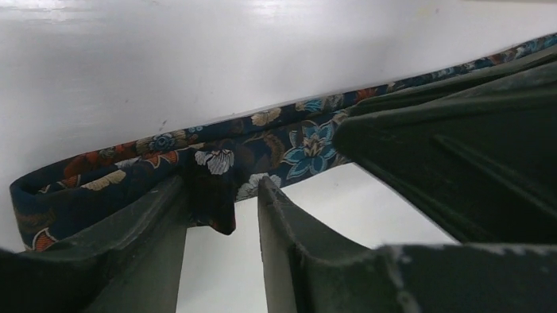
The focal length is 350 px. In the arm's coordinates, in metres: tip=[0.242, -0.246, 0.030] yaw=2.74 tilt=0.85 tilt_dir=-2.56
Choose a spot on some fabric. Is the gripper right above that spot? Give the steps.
Fabric: at (272, 144)
Where the gripper would land: (221, 180)
Offset right in the picture ~ 0.033 m
Offset up in the picture ~ 0.011 m
Picture right, in the arm's axes = (cos(yaw), sin(yaw)) = (cos(2.74), sin(2.74)) = (-0.920, 0.391)
Picture up, in the arm's axes = (-sin(yaw), cos(yaw)) = (-0.391, -0.920)
Move = offset right * picture right + offset up * picture up = 0.033 * (-0.920, 0.391) + 0.011 * (-0.391, -0.920) = (-0.035, 0.003) m
Target = tip + move = (0.242, -0.246) + (-0.035, 0.003) = (0.207, -0.243) m
Distance to move = sqrt((-0.035)**2 + 0.003**2) = 0.035 m
Lined up (within 0.02 m)? 0.035 >= 0.02, so no
